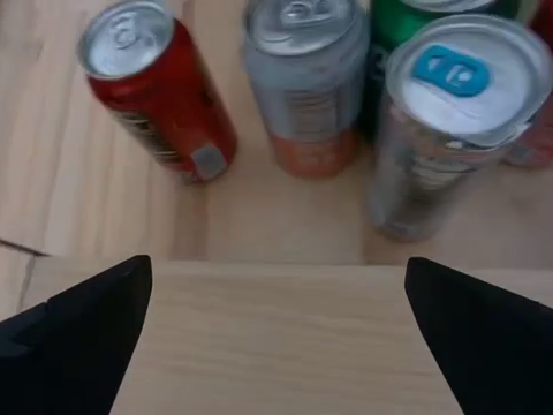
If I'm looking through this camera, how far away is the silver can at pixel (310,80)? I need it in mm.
177
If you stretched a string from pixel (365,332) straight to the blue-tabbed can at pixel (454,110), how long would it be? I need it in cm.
11.8
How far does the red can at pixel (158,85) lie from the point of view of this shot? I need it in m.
0.190
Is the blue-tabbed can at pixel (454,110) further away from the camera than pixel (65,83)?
nope
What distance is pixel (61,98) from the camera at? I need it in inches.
13.9
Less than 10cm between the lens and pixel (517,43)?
nope
